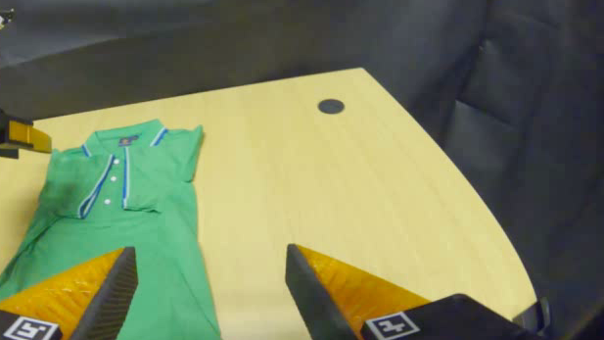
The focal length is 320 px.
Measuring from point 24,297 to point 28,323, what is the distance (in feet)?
0.09

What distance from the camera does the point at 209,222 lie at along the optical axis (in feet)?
1.30

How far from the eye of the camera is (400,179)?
45.2 centimetres

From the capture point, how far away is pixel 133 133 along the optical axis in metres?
0.54

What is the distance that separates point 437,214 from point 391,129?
0.684 ft

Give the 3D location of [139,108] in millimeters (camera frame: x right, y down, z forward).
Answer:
(-363, -153, 625)

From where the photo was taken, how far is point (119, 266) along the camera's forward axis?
0.382 feet

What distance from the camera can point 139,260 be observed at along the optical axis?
0.34m

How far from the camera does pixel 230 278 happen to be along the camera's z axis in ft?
1.10

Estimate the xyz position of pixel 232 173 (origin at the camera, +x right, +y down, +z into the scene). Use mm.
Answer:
(-104, 7, 470)

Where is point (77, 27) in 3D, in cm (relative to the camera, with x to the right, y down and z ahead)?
(-44.4, -32.4, 45.6)

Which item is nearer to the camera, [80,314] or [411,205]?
[80,314]

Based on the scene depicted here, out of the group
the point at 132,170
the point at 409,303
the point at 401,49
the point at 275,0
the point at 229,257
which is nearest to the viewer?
the point at 409,303

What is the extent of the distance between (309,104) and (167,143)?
0.29 m

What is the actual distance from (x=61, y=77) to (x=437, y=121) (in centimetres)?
104.8

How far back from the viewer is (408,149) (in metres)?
0.50

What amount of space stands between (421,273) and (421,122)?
677 mm

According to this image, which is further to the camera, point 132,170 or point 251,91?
point 251,91

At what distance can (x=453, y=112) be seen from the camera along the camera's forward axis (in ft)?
2.95

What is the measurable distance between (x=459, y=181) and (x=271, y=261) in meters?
0.30

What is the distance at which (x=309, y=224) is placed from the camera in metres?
0.40

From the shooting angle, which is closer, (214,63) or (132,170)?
(132,170)

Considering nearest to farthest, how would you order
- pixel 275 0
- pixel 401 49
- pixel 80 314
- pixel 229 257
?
1. pixel 80 314
2. pixel 229 257
3. pixel 275 0
4. pixel 401 49
